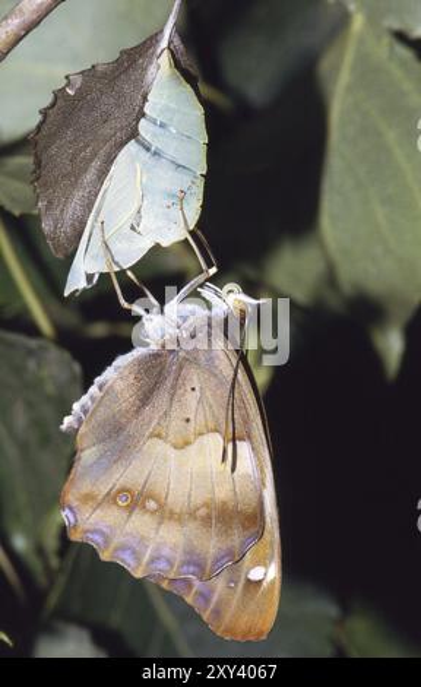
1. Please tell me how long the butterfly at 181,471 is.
Somewhere around 3.7 cm.
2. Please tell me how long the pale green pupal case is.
Somewhere around 2.4 cm.
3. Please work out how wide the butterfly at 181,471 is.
Looks like 2.4 cm.
